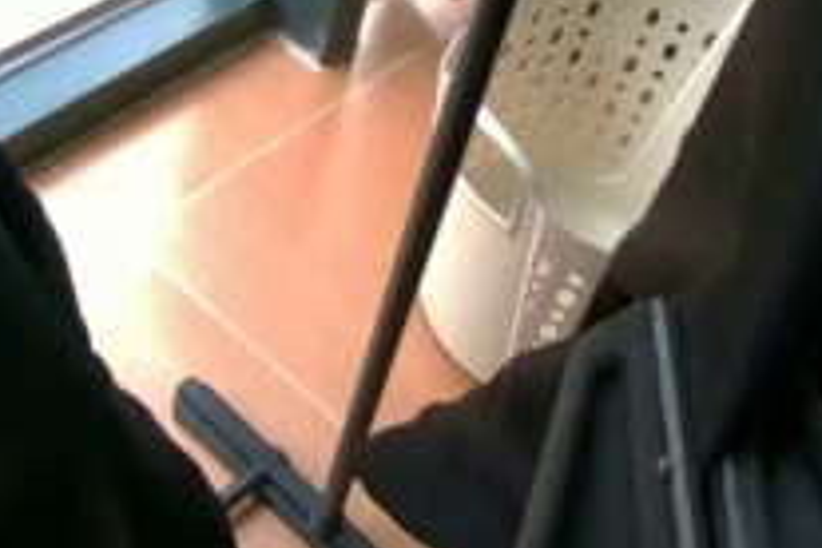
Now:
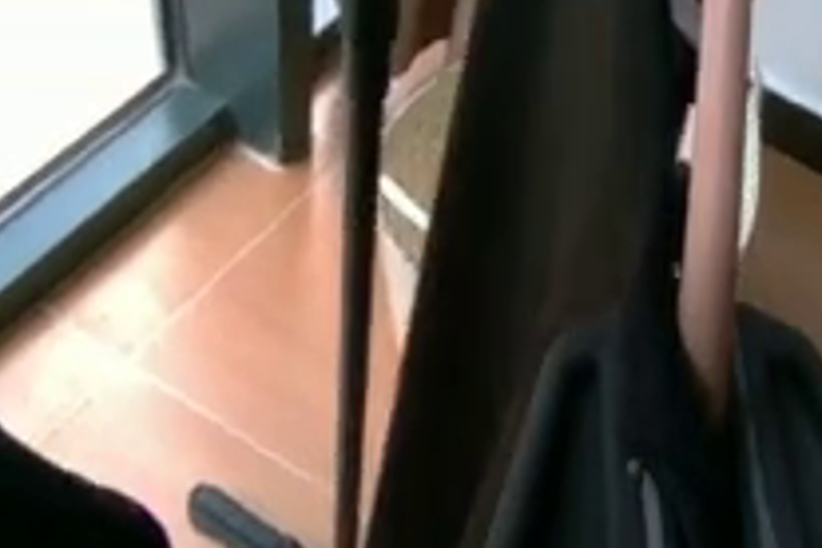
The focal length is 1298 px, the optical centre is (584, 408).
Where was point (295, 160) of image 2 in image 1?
[337, 63]
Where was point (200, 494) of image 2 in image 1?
[189, 387]
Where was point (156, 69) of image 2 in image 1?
out of view
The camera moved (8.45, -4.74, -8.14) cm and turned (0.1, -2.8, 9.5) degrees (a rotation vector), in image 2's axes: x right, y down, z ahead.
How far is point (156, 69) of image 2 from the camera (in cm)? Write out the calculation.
In image 1: out of view, so can't triangulate
Estimated depth ≈ 161.2 cm
